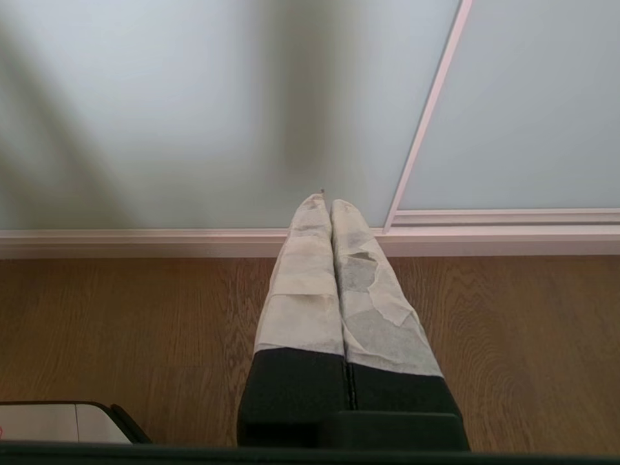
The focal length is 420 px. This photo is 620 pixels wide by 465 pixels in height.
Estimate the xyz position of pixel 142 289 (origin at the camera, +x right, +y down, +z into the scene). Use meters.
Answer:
(-0.346, 0.116, 0.838)

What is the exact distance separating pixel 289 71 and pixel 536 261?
2.359ft

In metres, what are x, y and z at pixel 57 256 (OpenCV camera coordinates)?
(-0.540, 0.050, 0.855)

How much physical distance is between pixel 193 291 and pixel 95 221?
0.769ft

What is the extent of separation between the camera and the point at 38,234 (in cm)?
80.6

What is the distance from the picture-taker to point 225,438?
0.705 metres

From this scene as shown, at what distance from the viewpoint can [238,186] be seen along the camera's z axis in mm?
710

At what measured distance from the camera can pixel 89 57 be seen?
48.6 centimetres

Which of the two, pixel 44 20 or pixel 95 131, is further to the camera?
pixel 95 131

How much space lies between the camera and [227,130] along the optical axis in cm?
59.6

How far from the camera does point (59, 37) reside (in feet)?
1.510

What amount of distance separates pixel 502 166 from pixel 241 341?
555mm

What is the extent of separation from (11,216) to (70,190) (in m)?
0.165

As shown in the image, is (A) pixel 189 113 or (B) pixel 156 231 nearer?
(A) pixel 189 113

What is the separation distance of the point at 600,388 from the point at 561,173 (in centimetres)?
40.8

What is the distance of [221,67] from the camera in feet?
1.664

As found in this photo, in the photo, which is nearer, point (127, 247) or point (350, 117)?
point (350, 117)

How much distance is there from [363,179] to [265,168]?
167mm

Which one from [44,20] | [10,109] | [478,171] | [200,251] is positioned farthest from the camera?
[200,251]

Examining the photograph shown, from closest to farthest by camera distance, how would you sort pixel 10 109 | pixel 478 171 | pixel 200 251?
pixel 10 109, pixel 478 171, pixel 200 251

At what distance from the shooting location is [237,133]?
23.70 inches

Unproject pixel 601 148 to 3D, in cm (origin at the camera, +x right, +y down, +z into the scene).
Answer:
(45.3, -13.1, 66.6)

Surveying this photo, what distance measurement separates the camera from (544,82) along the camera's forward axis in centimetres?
55.1
